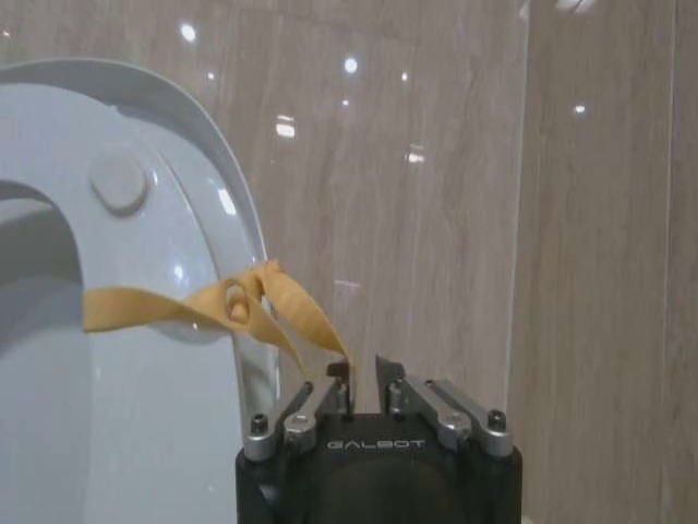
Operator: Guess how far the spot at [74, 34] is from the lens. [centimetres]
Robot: 52.4
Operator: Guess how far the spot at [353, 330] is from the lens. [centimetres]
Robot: 50.6
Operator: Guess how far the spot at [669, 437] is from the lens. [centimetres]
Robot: 28.9
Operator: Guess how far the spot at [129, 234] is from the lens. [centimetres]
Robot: 22.0
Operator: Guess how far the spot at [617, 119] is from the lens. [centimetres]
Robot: 39.0
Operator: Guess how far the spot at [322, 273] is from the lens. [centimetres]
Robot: 51.4
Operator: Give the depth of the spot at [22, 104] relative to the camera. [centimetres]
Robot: 24.2
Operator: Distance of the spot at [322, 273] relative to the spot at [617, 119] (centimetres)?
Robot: 38.5
